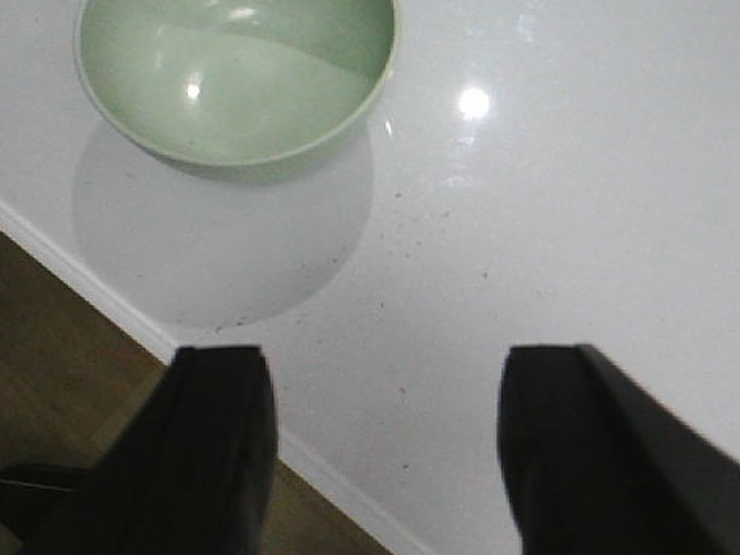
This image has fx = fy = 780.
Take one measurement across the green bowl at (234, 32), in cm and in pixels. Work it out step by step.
True size ≈ 12.9 cm
Edge pixels: (76, 34), (394, 34)
Apparent size = 394 - 76 = 318 px
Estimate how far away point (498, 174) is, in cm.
36.2
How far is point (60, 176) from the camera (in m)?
0.36
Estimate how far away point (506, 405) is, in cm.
10.5
